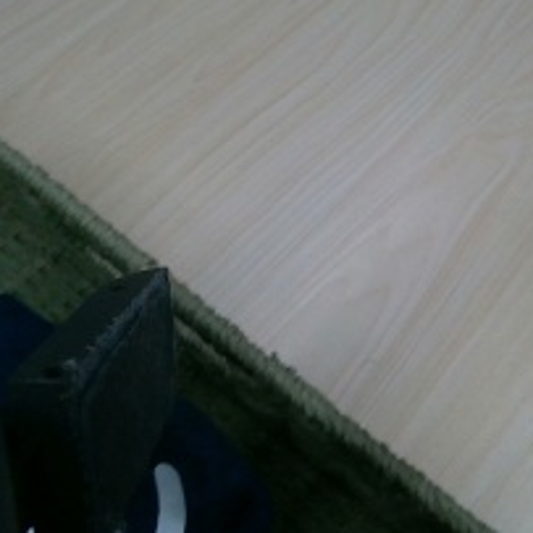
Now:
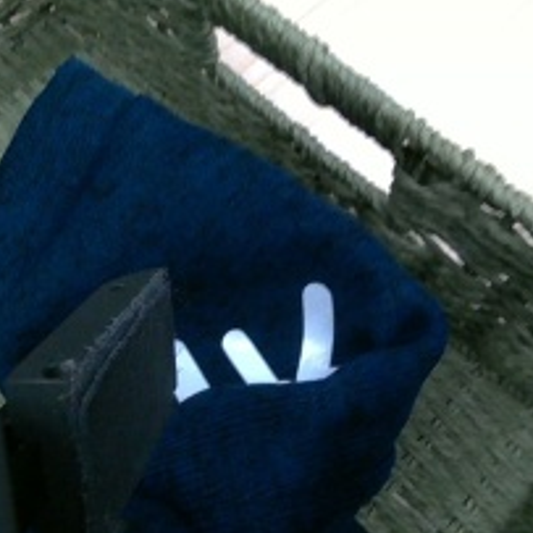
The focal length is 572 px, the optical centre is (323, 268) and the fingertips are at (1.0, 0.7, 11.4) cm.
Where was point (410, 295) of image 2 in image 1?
[236, 482]
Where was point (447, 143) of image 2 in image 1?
[251, 349]
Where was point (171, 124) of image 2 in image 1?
[24, 326]
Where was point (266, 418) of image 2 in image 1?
out of view
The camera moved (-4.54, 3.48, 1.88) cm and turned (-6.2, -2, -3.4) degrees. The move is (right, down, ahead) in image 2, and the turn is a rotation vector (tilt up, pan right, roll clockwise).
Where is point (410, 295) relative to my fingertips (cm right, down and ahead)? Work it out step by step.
In image 1: (236, 482)
Lens distortion: small
Corrected for the turn = (236, 482) rotated by (6.2, 2, 3.4) degrees = (249, 408)
Parallax in x = 249 − 410 = -161 px
Pixels from centre = 249 − 323 = -74 px
Depth = (focal length × move right − pixels from centre × move ahead) ÷ parallax = (572 × (-4.54) − (-74) × 1.88) ÷ (-161) = (-2596.88 − (-139.12)) ÷ (-161) = -2457.76 ÷ (-161) = 15.3 cm
Right of the camera = (x − centre x) × depth ÷ focal length = (410 − 323) × 15.3 ÷ 572 = 2.3 cm
Down from the camera = (y − centre y) × depth ÷ focal length = (295 − 268) × 15.3 ÷ 572 = 0.7 cm
From the fingertips = (right, down, depth) − fingertips = (2.3, 0.7, 15.3) − (1.0, 0.7, 11.4) = (1.3, 0.0, 3.9) cm
Is that point where the fingertips would close? no
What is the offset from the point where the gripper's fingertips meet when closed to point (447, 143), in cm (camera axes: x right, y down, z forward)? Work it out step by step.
In image 1: (251, 349)
Lens distortion: small
Corrected for the turn = (251, 349) rotated by (6.2, 2, 3.4) degrees = (269, 283)
Parallax in x = 269 − 447 = -178 px
Pixels from centre = 269 − 323 = -54 px
Depth = (focal length × move right − pixels from centre × move ahead) ÷ parallax = (572 × (-4.54) − (-54) × 1.88) ÷ (-178) = (-2596.88 − (-101.52)) ÷ (-178) = -2495.36 ÷ (-178) = 14.0 cm
Right of the camera = (x − centre x) × depth ÷ focal length = (447 − 323) × 14.0 ÷ 572 = 3.0 cm
Down from the camera = (y − centre y) × depth ÷ focal length = (143 − 268) × 14.0 ÷ 572 = -3.1 cm
From the fingertips = (right, down, depth) − fingertips = (3.0, -3.1, 14.0) − (1.0, 0.7, 11.4) = (2.0, -3.8, 2.6) cm
Is that point where the fingertips would close? no
